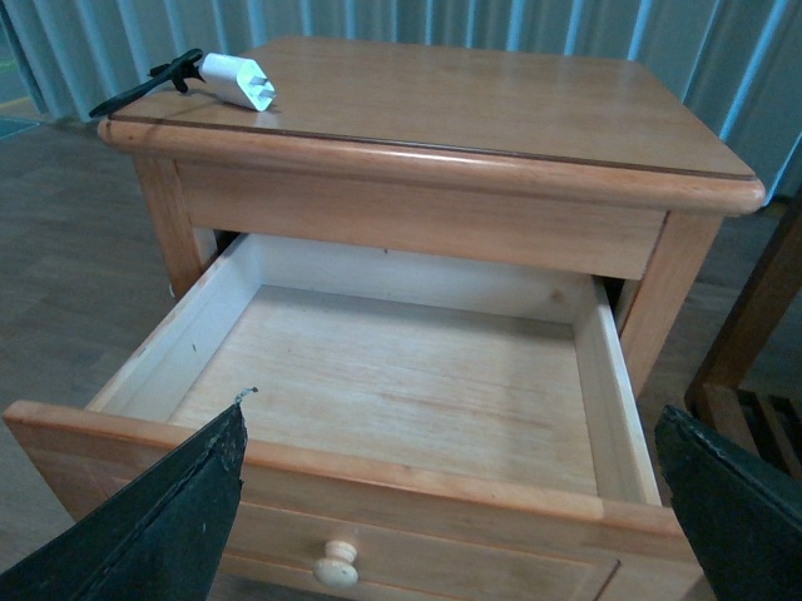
What is the distance between the camera and the drawer @ (441, 413)?
Answer:
I'd estimate 41.3 centimeters.
Where is the drawer @ (441, 413) left-right relative to the gripper fingers, and how far?
Answer:
2.4 centimeters to the right, roughly.
